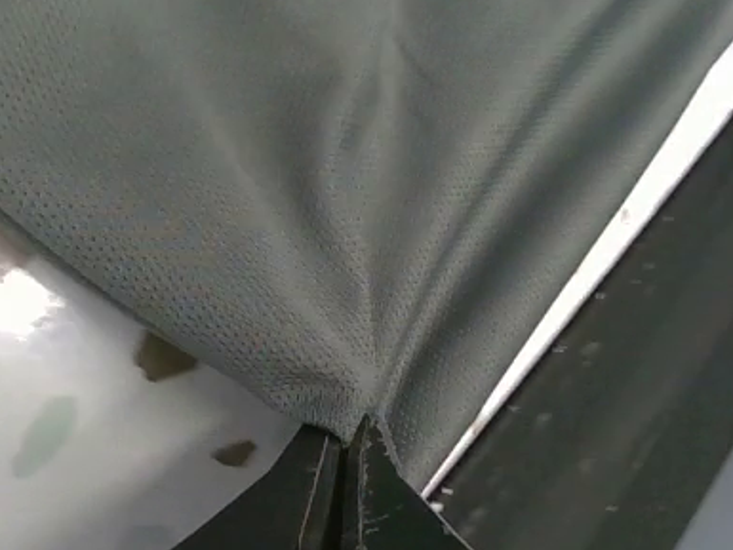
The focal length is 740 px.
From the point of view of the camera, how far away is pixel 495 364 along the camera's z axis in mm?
170

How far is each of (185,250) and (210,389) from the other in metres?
0.038

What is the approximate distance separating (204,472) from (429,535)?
0.086 metres

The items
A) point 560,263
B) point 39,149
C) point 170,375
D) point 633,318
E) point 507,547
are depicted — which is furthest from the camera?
point 633,318

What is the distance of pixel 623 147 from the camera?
196mm

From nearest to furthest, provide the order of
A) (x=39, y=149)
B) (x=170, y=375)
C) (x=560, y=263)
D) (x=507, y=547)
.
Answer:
(x=39, y=149), (x=170, y=375), (x=560, y=263), (x=507, y=547)

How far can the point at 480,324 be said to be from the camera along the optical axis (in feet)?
0.551

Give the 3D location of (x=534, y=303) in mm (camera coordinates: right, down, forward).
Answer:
(40, 7, 177)

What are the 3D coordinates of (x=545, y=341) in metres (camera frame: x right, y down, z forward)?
(0.055, 0.021, 0.225)

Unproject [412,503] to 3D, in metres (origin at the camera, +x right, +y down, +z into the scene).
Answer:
(0.006, 0.029, 0.094)

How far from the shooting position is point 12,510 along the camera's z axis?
13.4cm

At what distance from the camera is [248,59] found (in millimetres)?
146

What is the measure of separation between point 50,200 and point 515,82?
0.108 meters

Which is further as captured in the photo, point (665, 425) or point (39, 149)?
point (665, 425)

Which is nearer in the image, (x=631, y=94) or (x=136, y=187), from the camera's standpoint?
(x=136, y=187)

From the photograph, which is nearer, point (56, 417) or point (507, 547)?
point (56, 417)

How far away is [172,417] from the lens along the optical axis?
0.152m

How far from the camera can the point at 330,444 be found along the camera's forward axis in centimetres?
11.9

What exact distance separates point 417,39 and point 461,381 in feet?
0.254

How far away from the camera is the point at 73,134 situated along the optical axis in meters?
0.126

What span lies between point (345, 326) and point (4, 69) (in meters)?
0.073

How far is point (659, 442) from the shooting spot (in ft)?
0.862
